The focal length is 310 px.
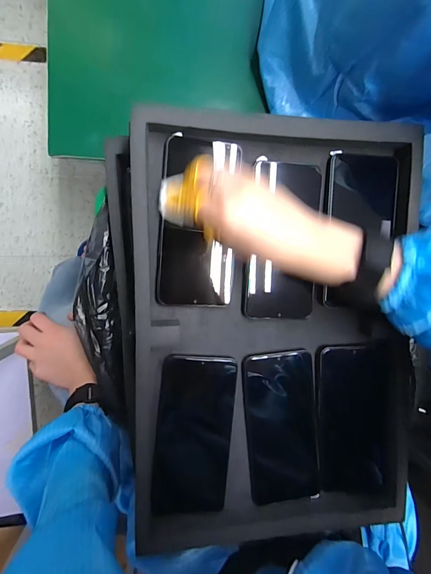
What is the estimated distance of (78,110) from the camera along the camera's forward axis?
17.85 inches

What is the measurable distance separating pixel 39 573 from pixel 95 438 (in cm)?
10.7

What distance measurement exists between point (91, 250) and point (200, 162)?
0.637 feet

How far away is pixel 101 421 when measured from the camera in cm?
36.7

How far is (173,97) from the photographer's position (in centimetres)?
48.7

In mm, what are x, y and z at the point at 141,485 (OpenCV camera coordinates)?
(-69, 186, 306)

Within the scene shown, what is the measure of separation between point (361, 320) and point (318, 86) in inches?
12.59

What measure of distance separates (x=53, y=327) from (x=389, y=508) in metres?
0.470

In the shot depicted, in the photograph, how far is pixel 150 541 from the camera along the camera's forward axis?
12.34 inches

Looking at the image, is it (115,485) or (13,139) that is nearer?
(115,485)

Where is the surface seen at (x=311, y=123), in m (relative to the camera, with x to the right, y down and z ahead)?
(0.101, -0.172, 0.311)

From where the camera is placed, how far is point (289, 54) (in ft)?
1.345

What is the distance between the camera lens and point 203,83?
0.484 meters

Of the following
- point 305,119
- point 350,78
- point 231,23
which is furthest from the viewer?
point 231,23

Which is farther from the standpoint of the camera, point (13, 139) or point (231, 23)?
point (13, 139)

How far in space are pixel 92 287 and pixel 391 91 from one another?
0.415m

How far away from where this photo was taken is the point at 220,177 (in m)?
0.234

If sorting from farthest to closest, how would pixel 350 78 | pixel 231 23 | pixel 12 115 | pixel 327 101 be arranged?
pixel 12 115, pixel 231 23, pixel 327 101, pixel 350 78

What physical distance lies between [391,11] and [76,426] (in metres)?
0.511

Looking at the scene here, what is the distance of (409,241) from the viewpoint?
9.30 inches

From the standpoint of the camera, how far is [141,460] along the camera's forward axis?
0.308 metres

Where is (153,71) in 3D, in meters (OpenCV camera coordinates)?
(-0.097, -0.342, 0.473)

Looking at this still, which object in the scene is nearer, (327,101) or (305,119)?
(305,119)
